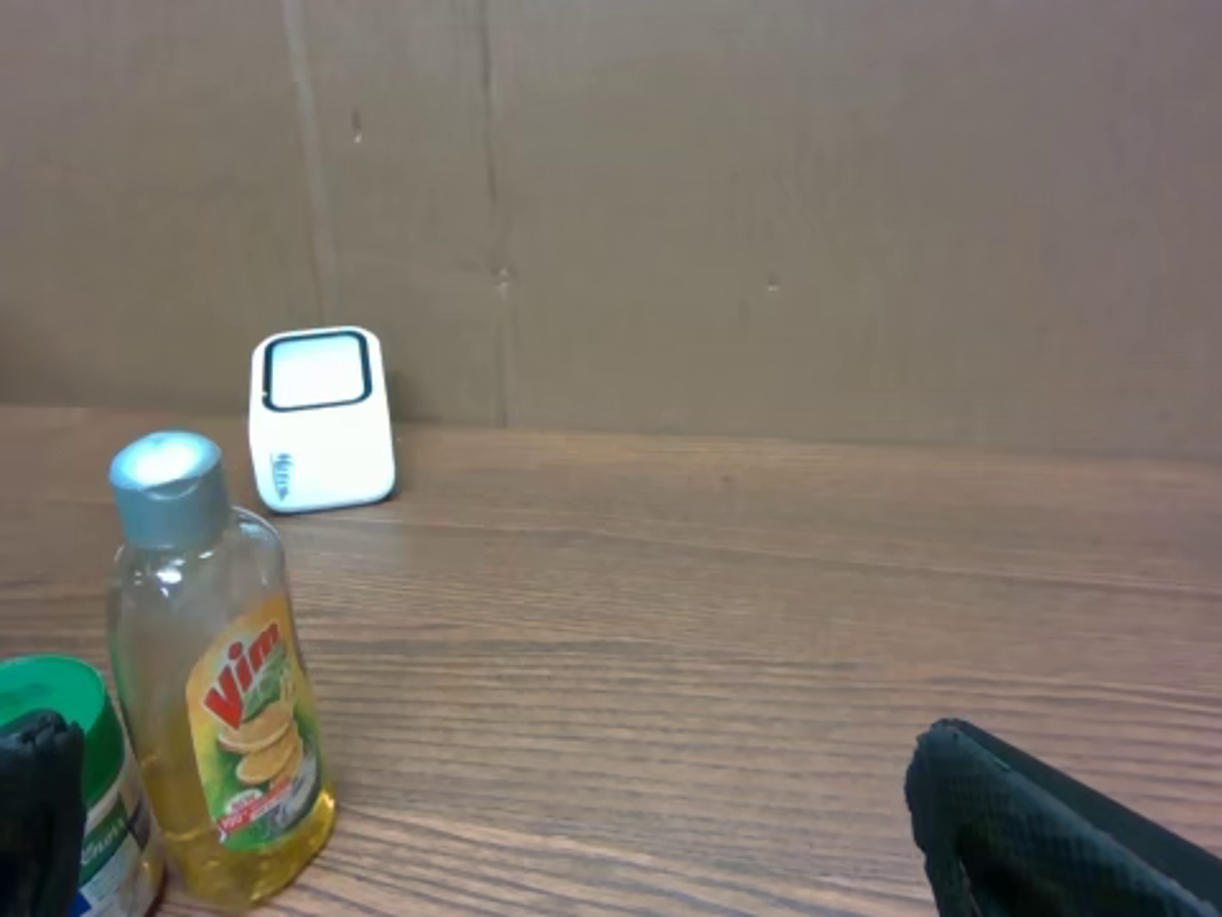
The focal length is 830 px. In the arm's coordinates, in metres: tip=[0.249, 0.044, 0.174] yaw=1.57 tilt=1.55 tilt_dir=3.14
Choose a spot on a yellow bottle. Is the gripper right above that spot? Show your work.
Yellow bottle: at (215, 696)
Going straight down, the gripper lands: below the image
Gap right in the image ≈ -0.097 m
Gap up in the image ≈ 0.123 m
Image right, in the arm's axes = (cos(yaw), sin(yaw)) = (cos(1.57), sin(1.57)) = (0.001, 1.000)
Image up, in the arm's axes = (-sin(yaw), cos(yaw)) = (-1.000, 0.001)
Move = gap right × image right + gap up × image up = -0.097 × (0.001, 1.000) + 0.123 × (-1.000, 0.001) = (-0.123, -0.097) m
New position = tip + move = (0.249, 0.044) + (-0.123, -0.097) = (0.126, -0.053) m
Length of the move = √((-0.123)² + (-0.097)²) = 0.157 m
Lined up (within 0.02 m)? 0.157 ≥ 0.02, so no
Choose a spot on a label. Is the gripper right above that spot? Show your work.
Label: at (255, 737)
Going straight down, the gripper lands: below the image
Gap right in the image ≈ -0.090 m
Gap up in the image ≈ 0.128 m
Image right, in the arm's axes = (cos(yaw), sin(yaw)) = (cos(1.57), sin(1.57)) = (0.001, 1.000)
Image up, in the arm's axes = (-sin(yaw), cos(yaw)) = (-1.000, 0.001)
Move = gap right × image right + gap up × image up = -0.090 × (0.001, 1.000) + 0.128 × (-1.000, 0.001) = (-0.128, -0.090) m
New position = tip + move = (0.249, 0.044) + (-0.128, -0.090) = (0.121, -0.046) m
Length of the move = √((-0.128)² + (-0.090)²) = 0.156 m
Lined up (within 0.02 m)? 0.156 ≥ 0.02, so no
